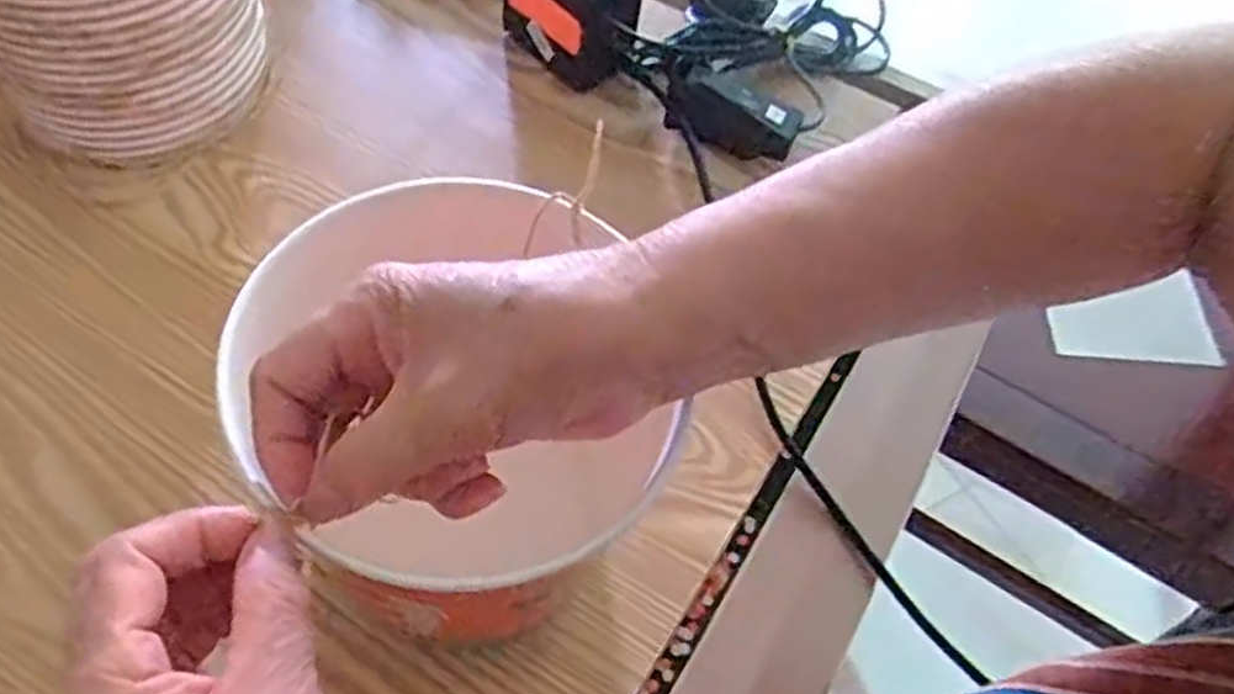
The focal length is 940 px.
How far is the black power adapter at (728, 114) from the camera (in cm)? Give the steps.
Opposite edges: (671, 85), (792, 147)
Physical size ≈ 8.0 cm
Apparent size = √((792 − 671)² + (147 − 85)²) = 136 px
Depth = focal length × physical size / apparent size = 940 × 8.0 / 136 = 55.3 cm
